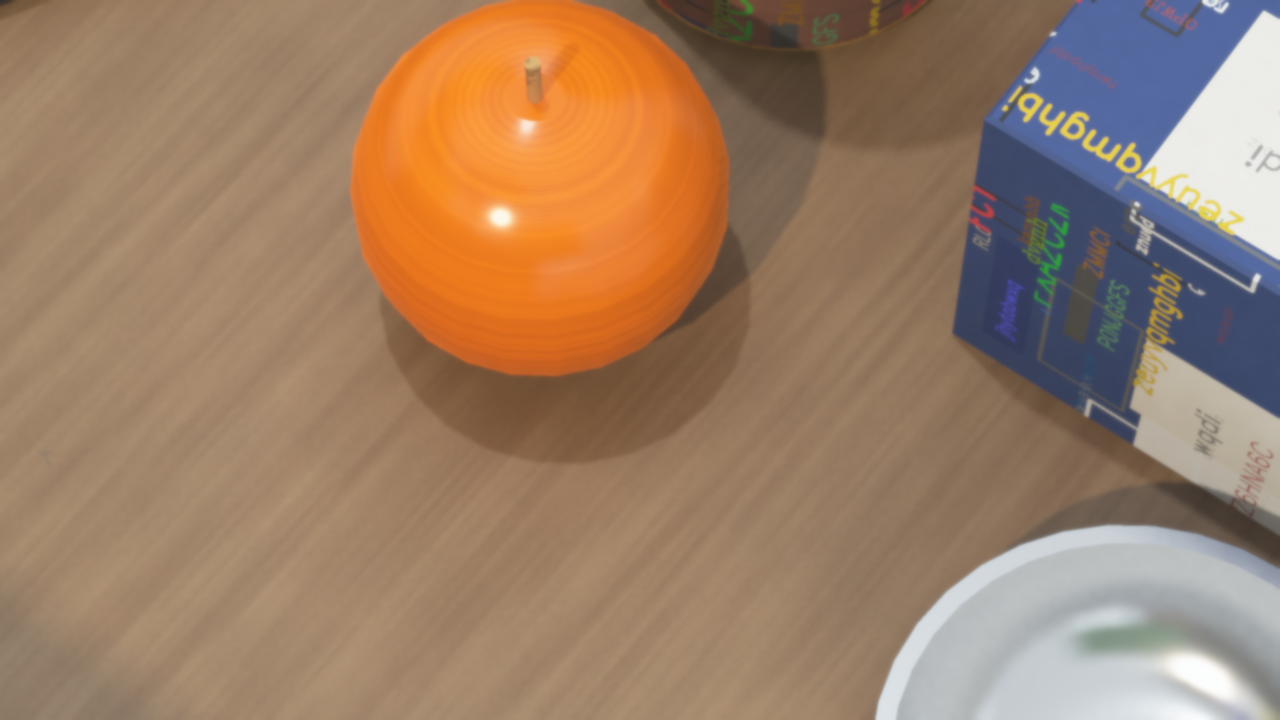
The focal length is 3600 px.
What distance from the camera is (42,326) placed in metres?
0.614

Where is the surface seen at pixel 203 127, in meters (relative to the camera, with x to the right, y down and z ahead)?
(-0.077, -0.041, 0.632)

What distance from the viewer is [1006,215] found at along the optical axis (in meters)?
0.567

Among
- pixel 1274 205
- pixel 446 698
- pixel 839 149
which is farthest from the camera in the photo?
pixel 839 149

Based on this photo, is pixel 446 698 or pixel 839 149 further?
pixel 839 149

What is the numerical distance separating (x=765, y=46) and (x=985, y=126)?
0.091m

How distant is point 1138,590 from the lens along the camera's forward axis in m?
0.574

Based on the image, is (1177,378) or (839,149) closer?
(1177,378)

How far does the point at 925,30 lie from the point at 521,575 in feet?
0.415

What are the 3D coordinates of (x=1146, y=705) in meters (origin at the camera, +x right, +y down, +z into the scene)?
(0.081, 0.055, 0.577)

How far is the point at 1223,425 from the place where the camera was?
0.576 m

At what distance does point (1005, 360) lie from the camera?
60.7cm

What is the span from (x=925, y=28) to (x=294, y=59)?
0.112 metres

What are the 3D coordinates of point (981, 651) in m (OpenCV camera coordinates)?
(0.054, 0.046, 0.572)

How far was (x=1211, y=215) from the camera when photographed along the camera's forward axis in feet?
1.770

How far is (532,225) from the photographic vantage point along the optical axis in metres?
0.563

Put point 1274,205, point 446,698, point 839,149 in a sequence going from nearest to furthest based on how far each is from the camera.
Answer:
1. point 1274,205
2. point 446,698
3. point 839,149

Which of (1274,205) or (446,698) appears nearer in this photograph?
(1274,205)

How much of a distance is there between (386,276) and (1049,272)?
0.349 ft

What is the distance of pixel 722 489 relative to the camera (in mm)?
599

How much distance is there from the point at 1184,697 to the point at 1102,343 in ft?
0.191

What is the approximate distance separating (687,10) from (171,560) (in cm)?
13.3

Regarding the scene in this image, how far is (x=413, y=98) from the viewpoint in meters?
0.574
